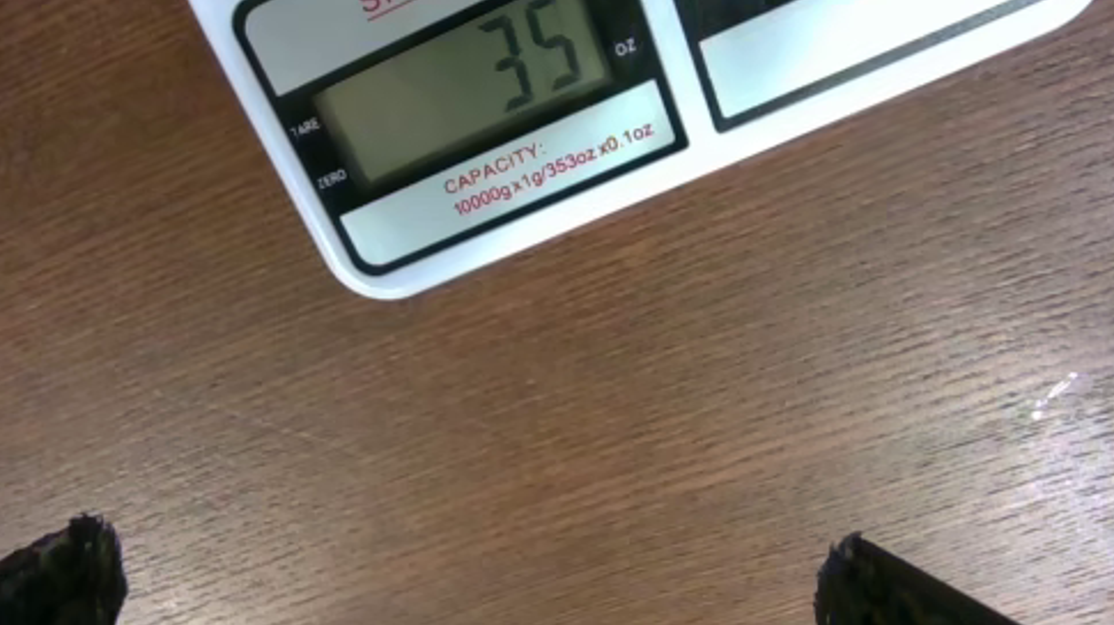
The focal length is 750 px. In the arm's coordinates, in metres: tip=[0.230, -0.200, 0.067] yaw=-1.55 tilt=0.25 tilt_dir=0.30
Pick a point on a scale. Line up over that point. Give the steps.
Scale: pixel (511, 56)
Going straight down, the gripper lands at: (503, 385)
Gap right in the picture ≈ 0.000 m
Gap up in the picture ≈ 0.069 m
Picture right, in the arm's axes = (cos(yaw), sin(yaw)) = (cos(-1.55), sin(-1.55)) = (0.021, -1.000)
Picture up, in the arm's axes = (-sin(yaw), cos(yaw)) = (1.000, 0.021)
Move = gap right × picture right + gap up × picture up = 0.000 × (0.021, -1.000) + 0.069 × (1.000, 0.021) = (0.069, 0.001) m
Goal = tip + move = (0.230, -0.200) + (0.069, 0.001) = (0.299, -0.199) m
Length of the move = √(0.069² + 0.001²) = 0.069 m
Lined up already (within 0.02 m)? 0.069 ≥ 0.02, so no
